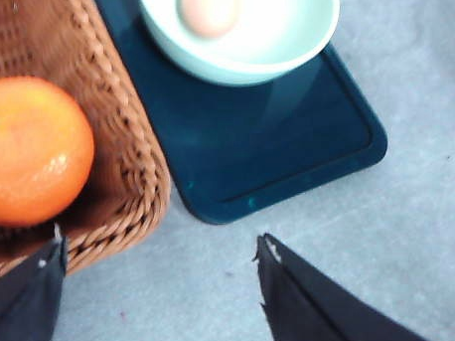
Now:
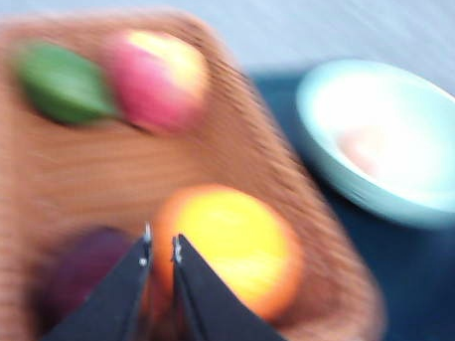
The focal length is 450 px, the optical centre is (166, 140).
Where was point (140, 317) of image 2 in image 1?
on the gripper
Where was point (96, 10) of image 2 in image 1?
out of view
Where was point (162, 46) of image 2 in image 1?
out of view
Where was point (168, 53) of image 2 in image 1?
out of view
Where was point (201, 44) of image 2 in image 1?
out of view
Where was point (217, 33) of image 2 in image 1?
out of view
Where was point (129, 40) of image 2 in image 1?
out of view
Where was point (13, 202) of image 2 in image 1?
out of view
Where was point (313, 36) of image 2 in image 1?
out of view
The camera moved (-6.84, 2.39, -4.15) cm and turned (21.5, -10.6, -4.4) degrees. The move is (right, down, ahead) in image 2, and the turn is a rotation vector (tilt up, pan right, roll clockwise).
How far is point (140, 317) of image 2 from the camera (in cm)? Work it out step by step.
In image 1: it moves with the camera, so can't triangulate
Depth: about 9.4 cm
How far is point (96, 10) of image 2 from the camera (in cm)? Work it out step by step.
In image 1: out of view, so can't triangulate
Depth: about 51.9 cm
